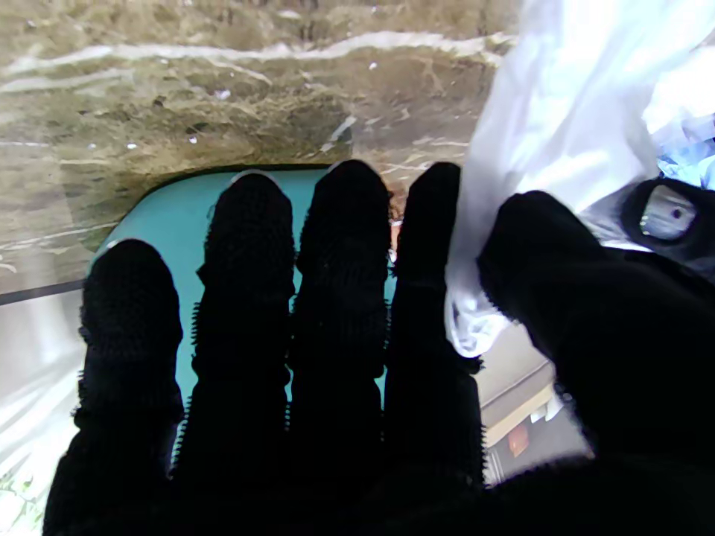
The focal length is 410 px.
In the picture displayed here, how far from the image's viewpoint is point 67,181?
0.16 metres

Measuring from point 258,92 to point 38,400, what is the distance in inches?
18.70

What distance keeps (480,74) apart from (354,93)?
0.06m

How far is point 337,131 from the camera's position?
0.20 metres

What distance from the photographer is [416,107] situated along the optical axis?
0.650 ft

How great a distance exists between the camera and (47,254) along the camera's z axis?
0.892 feet

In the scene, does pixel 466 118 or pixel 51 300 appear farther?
pixel 51 300

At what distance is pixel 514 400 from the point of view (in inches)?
33.67

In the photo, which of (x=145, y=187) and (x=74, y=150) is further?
(x=145, y=187)

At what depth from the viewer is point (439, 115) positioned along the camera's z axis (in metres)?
0.22

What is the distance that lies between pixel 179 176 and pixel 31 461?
42.9cm

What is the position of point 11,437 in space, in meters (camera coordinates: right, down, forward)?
(-0.370, 0.182, 0.403)

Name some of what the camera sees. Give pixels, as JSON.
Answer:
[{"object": "glove", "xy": [568, 112]}]

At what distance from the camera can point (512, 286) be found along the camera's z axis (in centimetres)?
8.0

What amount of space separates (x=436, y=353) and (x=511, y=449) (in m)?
0.83

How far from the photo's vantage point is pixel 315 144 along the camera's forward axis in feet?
0.68

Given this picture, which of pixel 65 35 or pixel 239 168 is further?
pixel 239 168

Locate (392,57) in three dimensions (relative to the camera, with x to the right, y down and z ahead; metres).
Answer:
(0.012, -0.075, 0.145)
